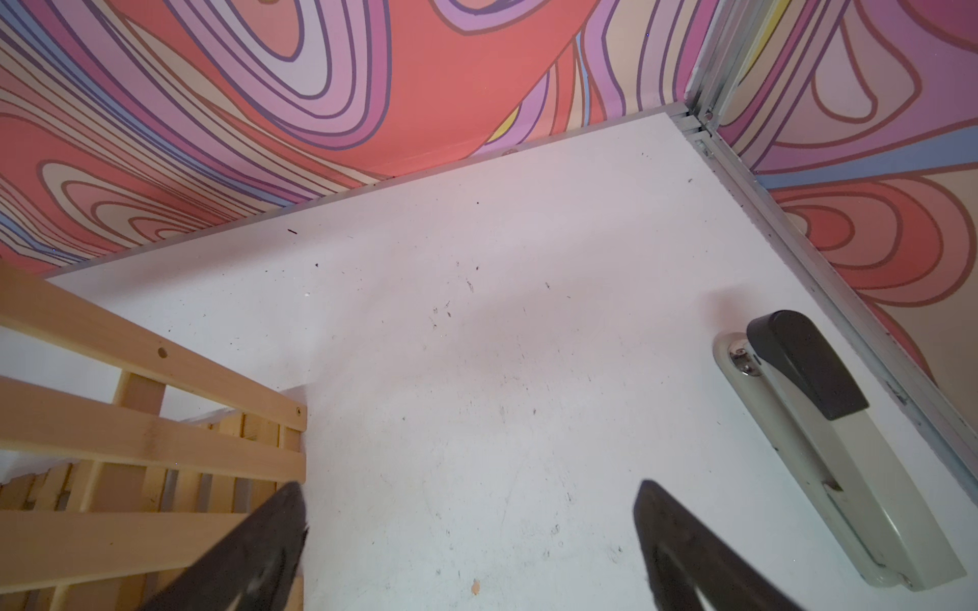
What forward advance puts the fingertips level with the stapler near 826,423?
3.7 in.
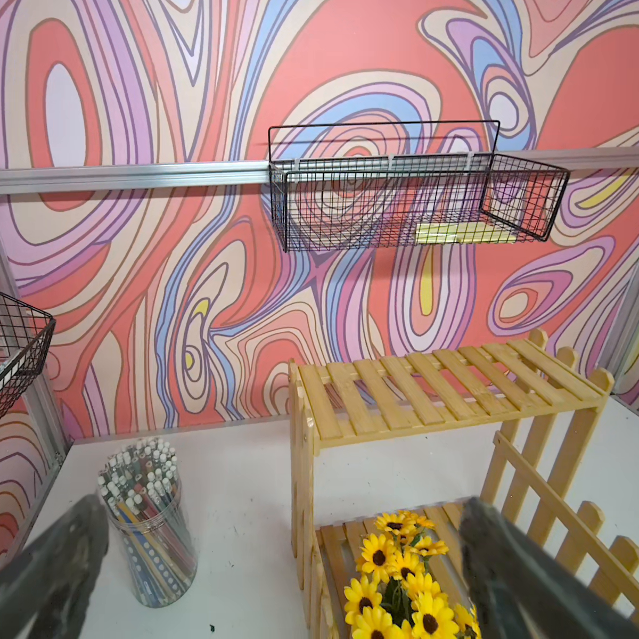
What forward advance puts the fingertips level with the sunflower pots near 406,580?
4.5 in.
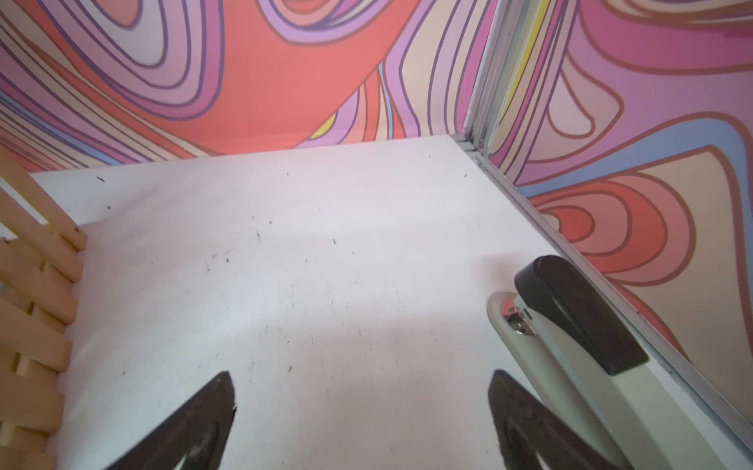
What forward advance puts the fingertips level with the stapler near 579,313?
1.9 in.
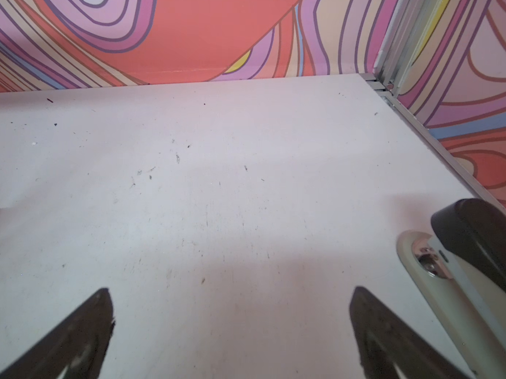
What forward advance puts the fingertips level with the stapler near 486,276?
1.3 in.
